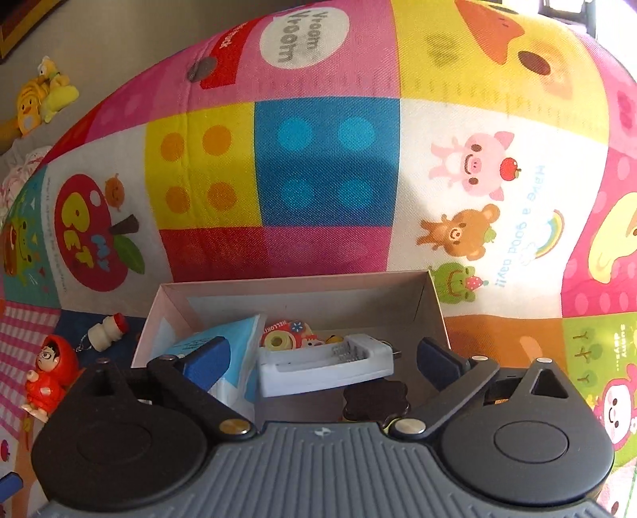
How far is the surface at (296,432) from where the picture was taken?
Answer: ~2.2in
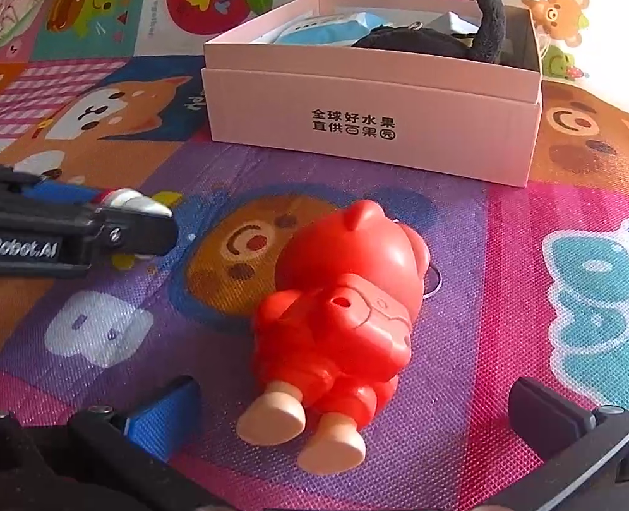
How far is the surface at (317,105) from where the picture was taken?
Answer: ~10.1in
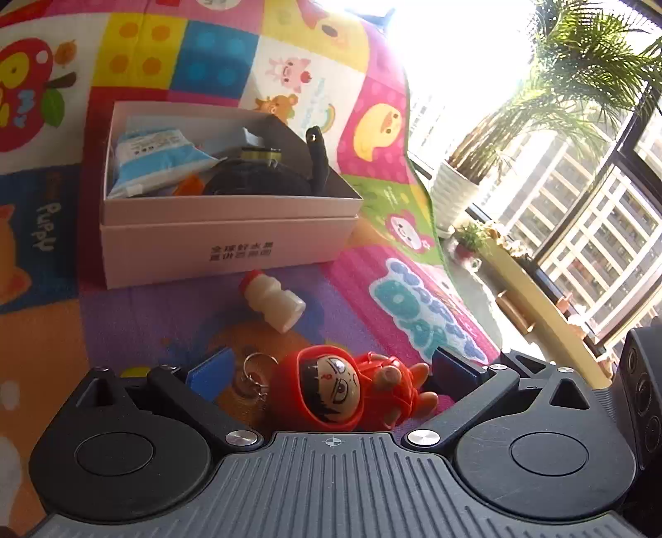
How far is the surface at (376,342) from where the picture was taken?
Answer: ~9.3in
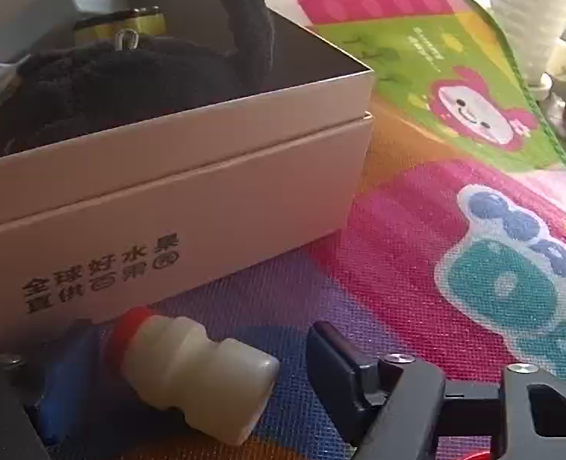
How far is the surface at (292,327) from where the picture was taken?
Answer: ~7.3in
